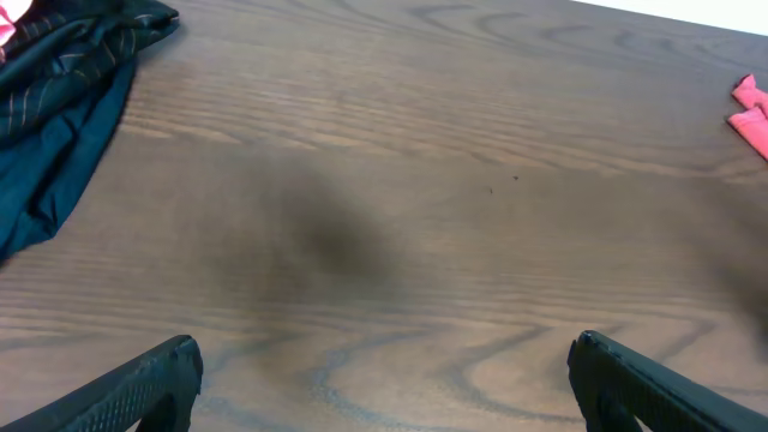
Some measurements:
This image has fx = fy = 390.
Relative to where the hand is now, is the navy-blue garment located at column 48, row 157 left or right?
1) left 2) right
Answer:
1) left
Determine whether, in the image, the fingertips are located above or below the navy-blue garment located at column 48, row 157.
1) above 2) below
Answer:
2) below
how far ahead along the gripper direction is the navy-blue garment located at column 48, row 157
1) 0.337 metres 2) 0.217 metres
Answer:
2) 0.217 metres
